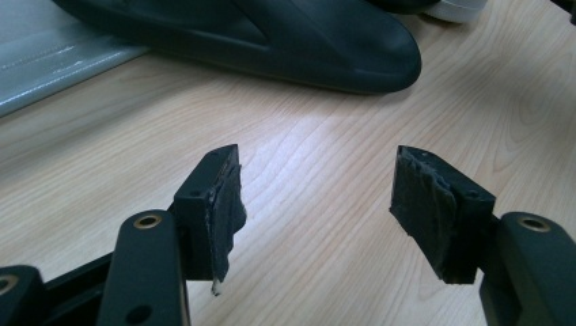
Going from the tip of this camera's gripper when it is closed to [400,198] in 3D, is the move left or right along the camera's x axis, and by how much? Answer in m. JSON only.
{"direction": "right", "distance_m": 0.029}

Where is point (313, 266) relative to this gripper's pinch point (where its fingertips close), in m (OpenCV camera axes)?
(0.004, 0.056, 0.052)

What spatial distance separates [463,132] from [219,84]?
199 mm

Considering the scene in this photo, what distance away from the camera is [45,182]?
0.15 meters

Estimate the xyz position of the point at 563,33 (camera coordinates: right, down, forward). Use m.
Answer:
(0.344, -0.163, 0.368)

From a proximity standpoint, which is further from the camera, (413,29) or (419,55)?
(413,29)

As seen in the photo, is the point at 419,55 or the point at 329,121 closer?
the point at 329,121

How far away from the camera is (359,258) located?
0.17 m

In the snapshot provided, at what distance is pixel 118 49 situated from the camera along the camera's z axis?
192 millimetres

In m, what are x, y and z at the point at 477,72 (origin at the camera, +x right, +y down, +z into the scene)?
(0.186, -0.089, 0.288)

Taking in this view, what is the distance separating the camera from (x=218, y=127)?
0.630 ft

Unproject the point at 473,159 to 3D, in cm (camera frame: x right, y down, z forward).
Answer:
(14.6, -0.3, 23.0)

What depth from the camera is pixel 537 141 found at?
0.848ft

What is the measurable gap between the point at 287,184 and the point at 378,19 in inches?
6.08

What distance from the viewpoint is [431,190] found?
0.08 meters

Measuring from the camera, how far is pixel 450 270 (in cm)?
7.9

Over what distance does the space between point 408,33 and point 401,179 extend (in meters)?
0.18

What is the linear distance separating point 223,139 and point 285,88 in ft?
0.21

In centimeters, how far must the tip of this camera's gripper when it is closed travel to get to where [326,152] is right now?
9.2

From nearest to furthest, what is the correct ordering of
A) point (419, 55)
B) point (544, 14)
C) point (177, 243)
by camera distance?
point (177, 243) < point (419, 55) < point (544, 14)

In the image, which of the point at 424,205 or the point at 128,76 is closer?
the point at 424,205

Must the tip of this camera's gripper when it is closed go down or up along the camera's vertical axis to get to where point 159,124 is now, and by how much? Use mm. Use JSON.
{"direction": "up", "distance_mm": 26}

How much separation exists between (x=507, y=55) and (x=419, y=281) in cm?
28.4

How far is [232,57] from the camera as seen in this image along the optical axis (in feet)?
0.64

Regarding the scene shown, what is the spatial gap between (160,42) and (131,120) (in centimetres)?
5.1

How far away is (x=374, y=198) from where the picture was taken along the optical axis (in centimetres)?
19.3

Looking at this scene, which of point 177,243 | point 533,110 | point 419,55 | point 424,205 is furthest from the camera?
point 533,110
